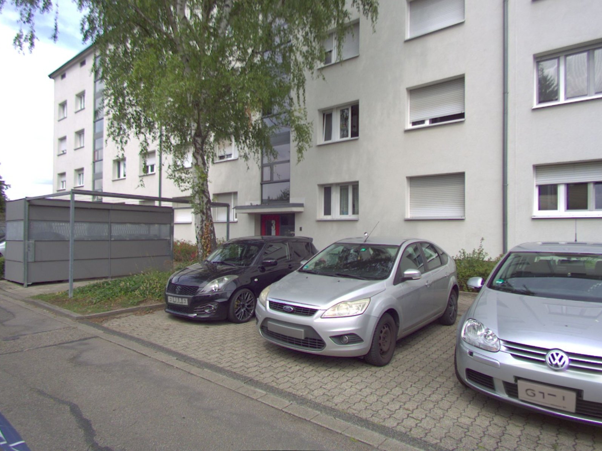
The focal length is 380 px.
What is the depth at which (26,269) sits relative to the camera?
9.58m

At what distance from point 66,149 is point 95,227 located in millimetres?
22091

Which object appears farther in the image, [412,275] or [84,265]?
[84,265]

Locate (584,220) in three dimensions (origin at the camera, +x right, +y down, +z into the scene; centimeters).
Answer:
(674, -13, 927)

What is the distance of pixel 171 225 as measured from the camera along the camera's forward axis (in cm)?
1298

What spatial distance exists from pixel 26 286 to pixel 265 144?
7.86 m

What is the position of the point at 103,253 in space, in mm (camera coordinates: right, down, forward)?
(-6002, 829, 11147)

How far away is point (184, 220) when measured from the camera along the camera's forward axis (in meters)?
19.4

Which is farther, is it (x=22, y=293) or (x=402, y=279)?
(x=22, y=293)

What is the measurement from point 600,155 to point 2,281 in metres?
16.1

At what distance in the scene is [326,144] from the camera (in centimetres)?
1375

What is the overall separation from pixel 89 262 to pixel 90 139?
1871 cm

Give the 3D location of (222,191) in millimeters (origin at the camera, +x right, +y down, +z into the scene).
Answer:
(-3633, -1538, 17159)

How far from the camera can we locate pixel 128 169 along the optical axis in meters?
22.5

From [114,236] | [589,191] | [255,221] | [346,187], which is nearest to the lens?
[589,191]

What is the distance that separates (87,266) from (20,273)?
1630 millimetres

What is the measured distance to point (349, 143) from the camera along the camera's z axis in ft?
43.2

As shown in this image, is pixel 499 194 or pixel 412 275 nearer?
pixel 412 275

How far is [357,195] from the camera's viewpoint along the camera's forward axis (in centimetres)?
1365

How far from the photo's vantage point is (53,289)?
30.6ft

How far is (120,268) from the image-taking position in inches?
453

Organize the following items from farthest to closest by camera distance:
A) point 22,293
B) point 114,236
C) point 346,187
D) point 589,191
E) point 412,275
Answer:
1. point 346,187
2. point 114,236
3. point 589,191
4. point 22,293
5. point 412,275

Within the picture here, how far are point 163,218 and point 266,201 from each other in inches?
184
